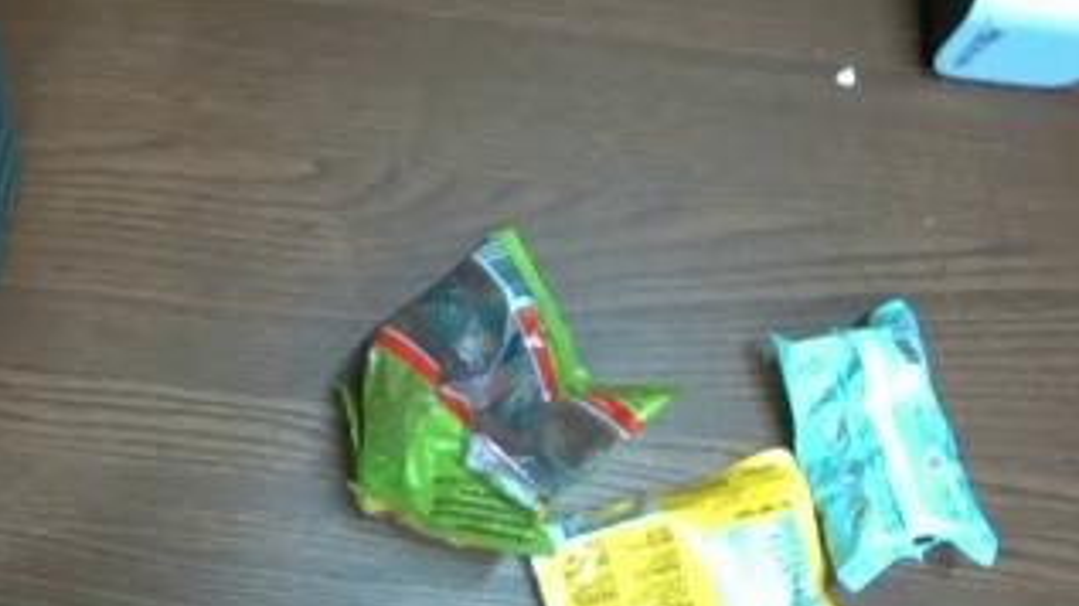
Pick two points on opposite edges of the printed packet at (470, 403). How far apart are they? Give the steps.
True span ~ 10.4 cm
Opposite edges: (386, 321), (559, 490)
Apparent span = sqrt((559 - 386)**2 + (490 - 321)**2) = 242 px
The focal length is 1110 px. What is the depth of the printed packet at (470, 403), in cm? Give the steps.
Depth = focal length * true span / apparent span = 1110 * 10.4 / 242 = 47.7 cm
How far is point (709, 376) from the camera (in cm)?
53.9
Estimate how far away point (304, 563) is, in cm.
49.7
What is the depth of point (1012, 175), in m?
0.587
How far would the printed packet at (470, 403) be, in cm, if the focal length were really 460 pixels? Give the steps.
Depth = focal length * true span / apparent span = 460 * 10.4 / 242 = 19.8 cm
